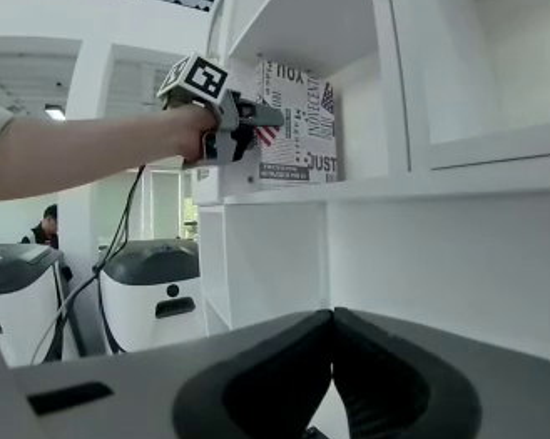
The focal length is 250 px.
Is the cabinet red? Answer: No, the cabinet is white.
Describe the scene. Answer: An arm reaches in from the left, with its hand on a grey gripper device that has a black-and-white marker cube, next to a white box-like item with printed lettering in a white cabinet. Dark gripper fingers are at the bottom of the view. In the background on the left are white-and-dark machines and a person in dark clothing.
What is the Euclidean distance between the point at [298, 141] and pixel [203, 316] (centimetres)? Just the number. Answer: 91.7
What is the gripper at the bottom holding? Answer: The gripper at the bottom isn't holding anything that can be seen.
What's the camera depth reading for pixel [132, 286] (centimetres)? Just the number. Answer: 95.9
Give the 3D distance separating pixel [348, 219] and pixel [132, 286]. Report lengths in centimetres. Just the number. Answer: 87.1
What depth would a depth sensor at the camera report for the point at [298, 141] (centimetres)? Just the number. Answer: 45.8
